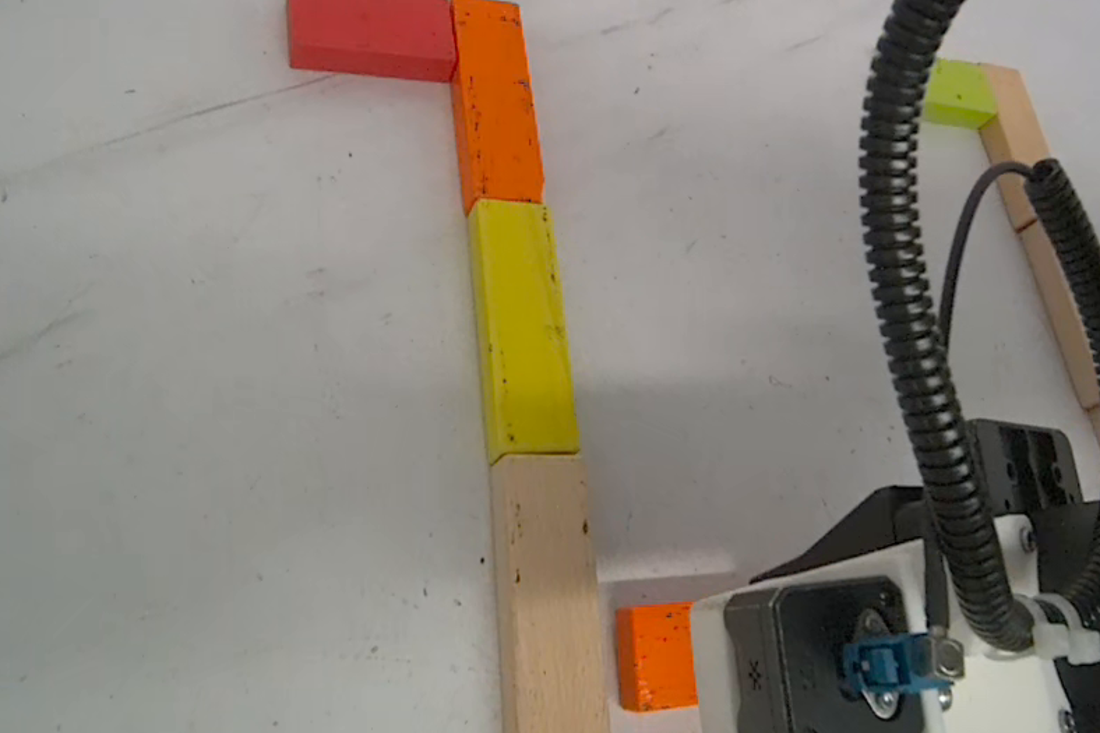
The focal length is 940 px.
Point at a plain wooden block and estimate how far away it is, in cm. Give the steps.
Pixel: (540, 499)
Edges: (498, 619), (600, 612)
Size in the image = √((600 - 498)² + (619 - 612)²) = 102 px
Actual size ≈ 3.2 cm
Depth = focal length × actual size / size in the image = 940 × 3.2 / 102 = 29.5 cm
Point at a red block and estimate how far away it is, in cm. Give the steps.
Pixel: (383, 34)
Edges: (289, 22), (454, 38)
Size in the image = √((454 - 289)² + (38 - 22)²) = 166 px
Actual size ≈ 6.0 cm
Depth = focal length × actual size / size in the image = 940 × 6.0 / 166 = 34.0 cm
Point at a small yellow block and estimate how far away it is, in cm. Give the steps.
Pixel: (513, 231)
Edges: (507, 200), (534, 454)
Size in the image = √((534 - 507)² + (454 - 200)²) = 255 px
Actual size ≈ 8.6 cm
Depth = focal length × actual size / size in the image = 940 × 8.6 / 255 = 31.7 cm
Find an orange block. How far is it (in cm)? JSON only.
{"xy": [494, 104], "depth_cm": 35.5}
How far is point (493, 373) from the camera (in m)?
0.31
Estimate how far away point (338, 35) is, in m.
0.34
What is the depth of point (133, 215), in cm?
29.8
